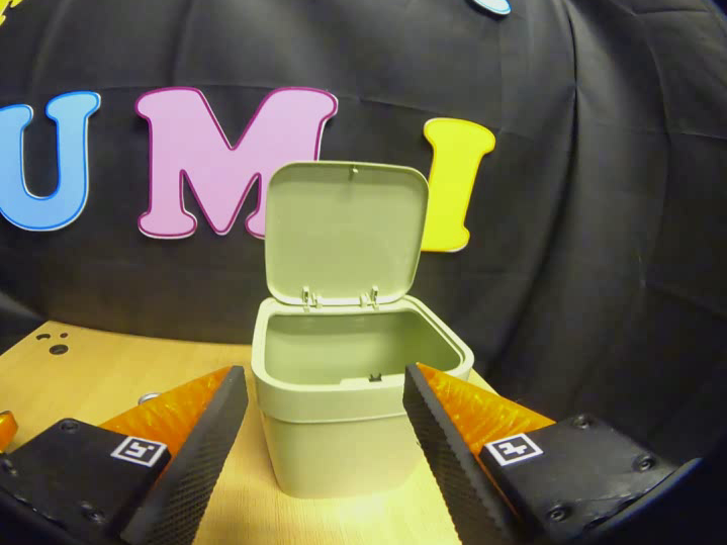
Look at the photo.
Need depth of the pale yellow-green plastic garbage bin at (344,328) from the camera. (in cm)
It's 43.1cm away.
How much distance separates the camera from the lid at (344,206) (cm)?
Maybe 36.5cm.
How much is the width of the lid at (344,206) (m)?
The lid at (344,206): about 0.189m.
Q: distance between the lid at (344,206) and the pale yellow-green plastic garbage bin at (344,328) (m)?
It comes to 0.193m.
